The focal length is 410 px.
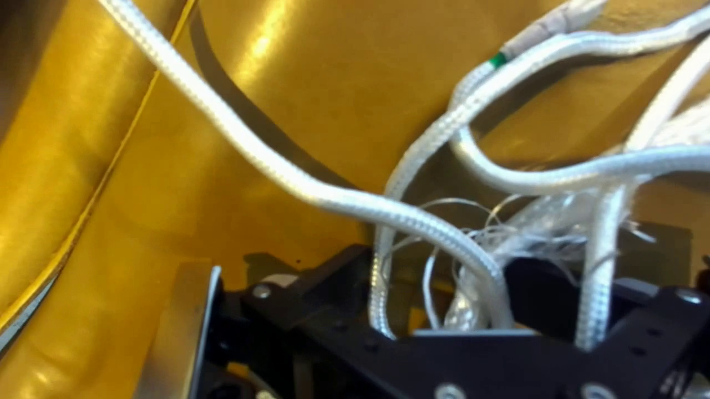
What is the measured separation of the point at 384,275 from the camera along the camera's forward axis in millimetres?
142

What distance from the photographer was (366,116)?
14.0cm

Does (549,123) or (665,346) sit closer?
(665,346)

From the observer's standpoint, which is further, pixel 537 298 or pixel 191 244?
pixel 191 244

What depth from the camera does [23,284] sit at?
0.167 meters

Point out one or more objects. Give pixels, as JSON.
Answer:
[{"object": "green band", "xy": [497, 60]}]

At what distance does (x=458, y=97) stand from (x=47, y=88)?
15.7 centimetres

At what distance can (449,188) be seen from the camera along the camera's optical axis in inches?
5.50

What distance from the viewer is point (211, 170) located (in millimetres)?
153

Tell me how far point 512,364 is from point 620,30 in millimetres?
107

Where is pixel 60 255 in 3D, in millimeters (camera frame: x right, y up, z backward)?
(-120, -23, -167)

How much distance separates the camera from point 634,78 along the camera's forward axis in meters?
0.125

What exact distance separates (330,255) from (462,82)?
0.074m

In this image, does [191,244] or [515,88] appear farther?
[191,244]

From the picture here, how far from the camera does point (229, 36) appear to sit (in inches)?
5.82

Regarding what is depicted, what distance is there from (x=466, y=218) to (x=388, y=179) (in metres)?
0.030

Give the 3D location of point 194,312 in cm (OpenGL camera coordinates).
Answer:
(-3.9, -2.8, -10.0)

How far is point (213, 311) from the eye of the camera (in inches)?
4.07
